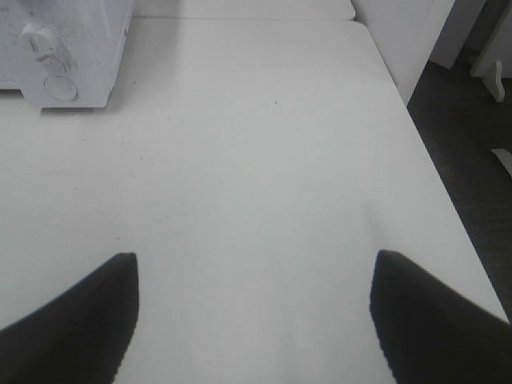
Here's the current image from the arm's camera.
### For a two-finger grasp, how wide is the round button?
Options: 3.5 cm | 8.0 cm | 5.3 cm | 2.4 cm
3.5 cm

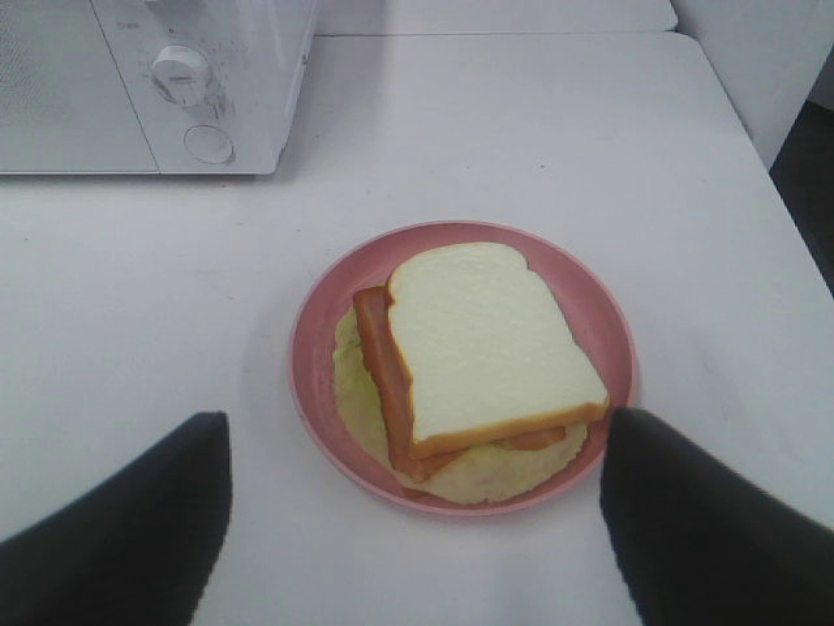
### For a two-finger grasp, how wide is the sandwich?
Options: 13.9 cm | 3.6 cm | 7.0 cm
13.9 cm

